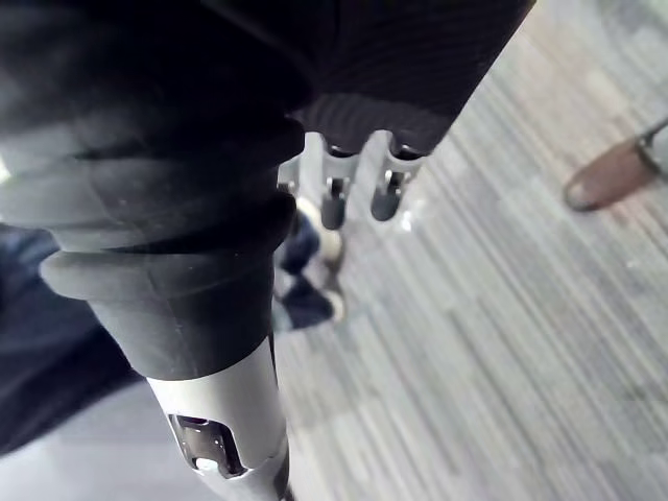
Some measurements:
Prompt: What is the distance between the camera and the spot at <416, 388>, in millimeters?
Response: About 769 millimeters.

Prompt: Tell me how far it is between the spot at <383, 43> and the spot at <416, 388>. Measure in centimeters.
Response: About 81.5 centimeters.

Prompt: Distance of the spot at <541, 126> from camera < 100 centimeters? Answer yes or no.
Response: Yes.

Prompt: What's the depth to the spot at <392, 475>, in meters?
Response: About 0.867 meters.

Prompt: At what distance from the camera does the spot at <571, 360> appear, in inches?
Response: About 20.9 inches.

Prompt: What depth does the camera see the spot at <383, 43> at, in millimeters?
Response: About 64 millimeters.

